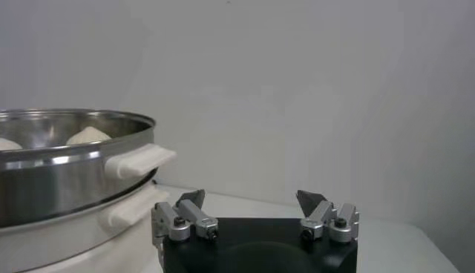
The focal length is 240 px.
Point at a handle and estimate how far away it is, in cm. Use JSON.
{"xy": [129, 165], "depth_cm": 27.0}
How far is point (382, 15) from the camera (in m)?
0.474
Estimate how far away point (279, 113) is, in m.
0.562
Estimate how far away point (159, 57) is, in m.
0.601
